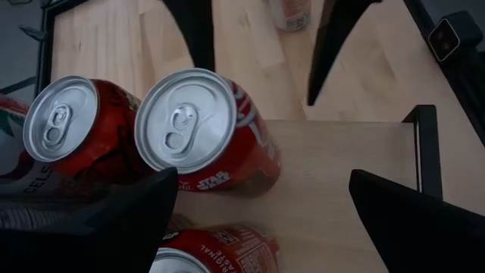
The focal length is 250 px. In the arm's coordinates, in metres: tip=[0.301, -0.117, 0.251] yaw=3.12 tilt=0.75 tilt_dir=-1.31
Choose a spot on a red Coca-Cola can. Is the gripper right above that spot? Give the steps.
Red Coca-Cola can: pixel (202, 135)
Spot straight below the gripper: (289, 204)
Offset right in the image ≈ -0.026 m
Offset up in the image ≈ 0.020 m
Image right, in the arm's axes = (cos(yaw), sin(yaw)) = (cos(3.12), sin(3.12)) = (-1.000, 0.022)
Image up, in the arm's axes = (-sin(yaw), cos(yaw)) = (-0.022, -1.000)
Move = offset right × image right + offset up × image up = -0.026 × (-1.000, 0.022) + 0.020 × (-0.022, -1.000) = (0.026, -0.021) m
New position = tip + move = (0.301, -0.117) + (0.026, -0.021) = (0.327, -0.138) m
Length of the move = √(0.026² + (-0.021)²) = 0.033 m
Lined up (within 0.02 m)? 0.033 ≥ 0.02, so no
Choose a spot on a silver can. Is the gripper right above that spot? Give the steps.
Silver can: pixel (297, 15)
Spot straight below the gripper: (289, 204)
Offset right in the image ≈ 0.026 m
Offset up in the image ≈ 0.300 m
Image right, in the arm's axes = (cos(yaw), sin(yaw)) = (cos(3.12), sin(3.12)) = (-1.000, 0.022)
Image up, in the arm's axes = (-sin(yaw), cos(yaw)) = (-0.022, -1.000)
Move = offset right × image right + offset up × image up = 0.026 × (-1.000, 0.022) + 0.300 × (-0.022, -1.000) = (-0.033, -0.299) m
New position = tip + move = (0.301, -0.117) + (-0.033, -0.299) = (0.268, -0.416) m
Length of the move = √((-0.033)² + (-0.299)²) = 0.301 m
Lined up (within 0.02 m)? 0.301 ≥ 0.02, so no
